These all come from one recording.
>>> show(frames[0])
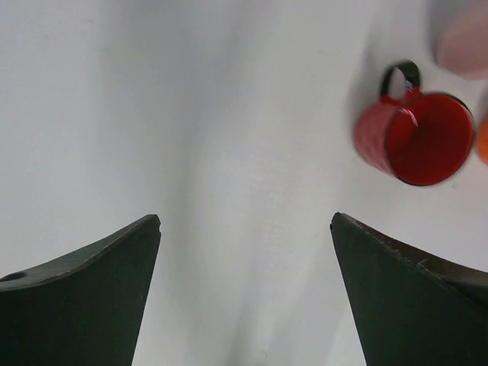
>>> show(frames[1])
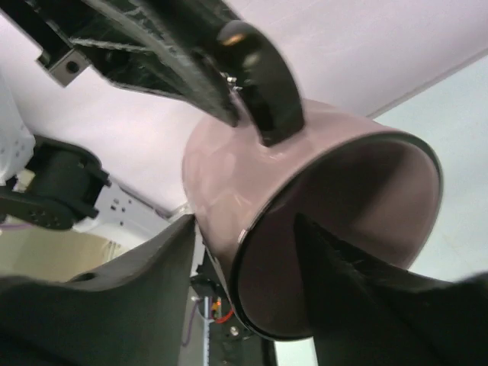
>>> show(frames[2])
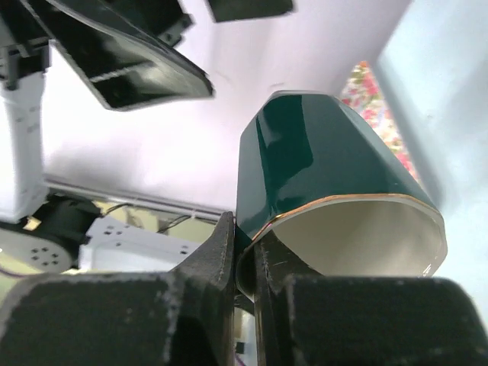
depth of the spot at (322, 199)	10 centimeters
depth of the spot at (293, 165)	12 centimeters
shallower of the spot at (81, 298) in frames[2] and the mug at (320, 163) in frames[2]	The spot at (81, 298) in frames[2]
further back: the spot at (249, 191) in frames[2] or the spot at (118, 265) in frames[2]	The spot at (118, 265) in frames[2]
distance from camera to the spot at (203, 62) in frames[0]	33 centimeters
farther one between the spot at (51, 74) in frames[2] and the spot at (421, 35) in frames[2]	The spot at (51, 74) in frames[2]
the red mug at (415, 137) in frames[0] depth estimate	34 centimeters
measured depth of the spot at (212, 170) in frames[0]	36 centimeters
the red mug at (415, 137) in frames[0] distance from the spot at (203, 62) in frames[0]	26 centimeters
